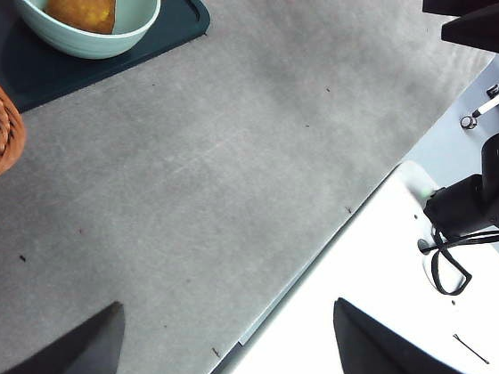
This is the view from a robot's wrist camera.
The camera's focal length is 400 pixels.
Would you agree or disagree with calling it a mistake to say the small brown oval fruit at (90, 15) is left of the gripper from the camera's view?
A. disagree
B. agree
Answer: A
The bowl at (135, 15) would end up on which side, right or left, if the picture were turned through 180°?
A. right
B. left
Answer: A
